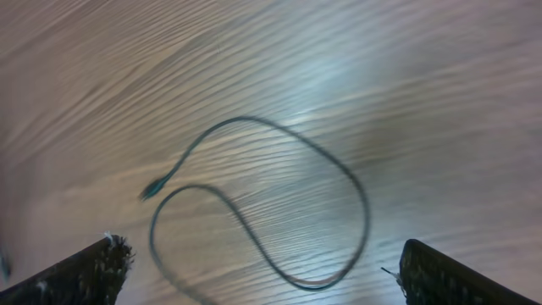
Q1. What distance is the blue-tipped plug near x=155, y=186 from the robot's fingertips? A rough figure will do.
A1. 31 centimetres.

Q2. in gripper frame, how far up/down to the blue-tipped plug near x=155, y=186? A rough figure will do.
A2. 13 centimetres down.

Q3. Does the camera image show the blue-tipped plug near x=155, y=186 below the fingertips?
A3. No.

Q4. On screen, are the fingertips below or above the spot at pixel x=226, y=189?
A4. Below.

